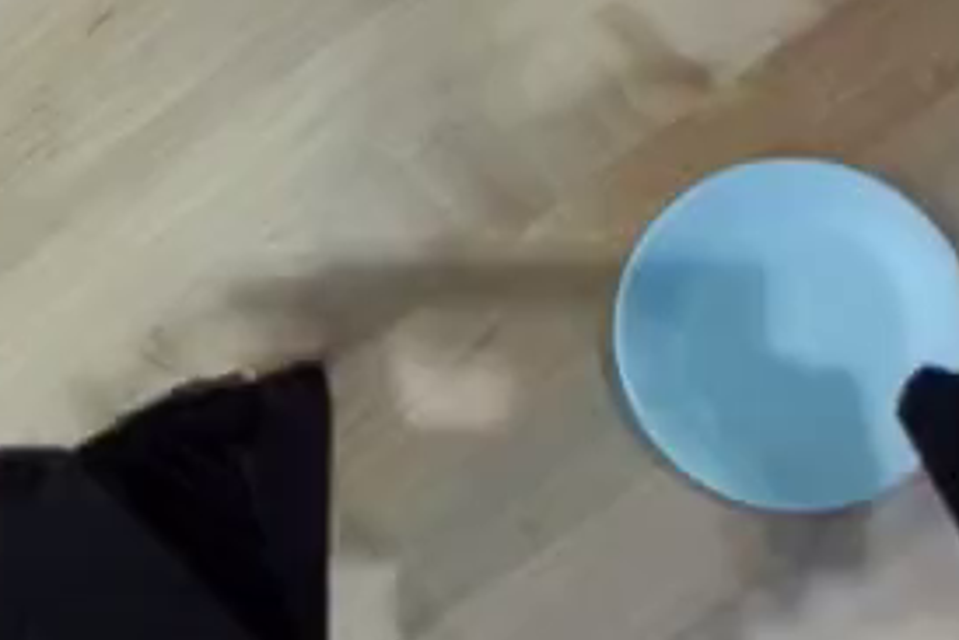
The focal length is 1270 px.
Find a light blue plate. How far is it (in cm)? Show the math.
Pixel: (796, 285)
Edge pixels: (707, 483), (874, 179)
Apparent size = √((874 − 707)² + (483 − 179)²) = 347 px
True size ≈ 11.3 cm
Distance from the camera = focal length × true size ÷ apparent size = 1270 × 11.3 ÷ 347 = 41.4 cm
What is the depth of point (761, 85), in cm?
42.9
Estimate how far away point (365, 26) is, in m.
0.44
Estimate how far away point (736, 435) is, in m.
0.41
